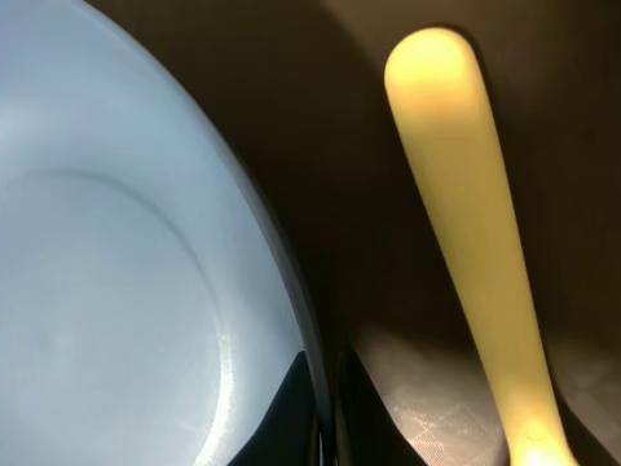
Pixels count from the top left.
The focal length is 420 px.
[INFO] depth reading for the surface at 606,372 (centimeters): 9.6
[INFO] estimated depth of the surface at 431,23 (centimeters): 10.5
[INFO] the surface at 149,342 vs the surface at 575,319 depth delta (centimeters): 2.9
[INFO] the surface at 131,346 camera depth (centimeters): 12.8
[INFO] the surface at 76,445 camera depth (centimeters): 13.4
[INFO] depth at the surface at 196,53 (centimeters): 12.4
